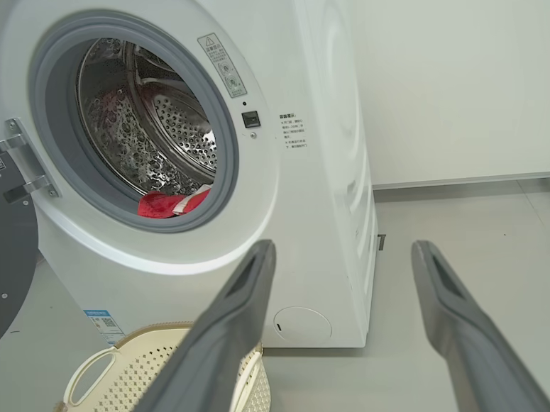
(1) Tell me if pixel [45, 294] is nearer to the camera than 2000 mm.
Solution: Yes
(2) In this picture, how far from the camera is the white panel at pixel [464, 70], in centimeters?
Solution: 78.3 cm
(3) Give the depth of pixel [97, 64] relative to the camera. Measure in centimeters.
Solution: 60.4 cm
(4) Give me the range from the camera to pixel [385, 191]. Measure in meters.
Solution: 1.112 m
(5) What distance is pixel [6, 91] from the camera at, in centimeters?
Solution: 53.1 cm
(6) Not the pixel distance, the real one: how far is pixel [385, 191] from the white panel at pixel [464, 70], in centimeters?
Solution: 43.8 cm
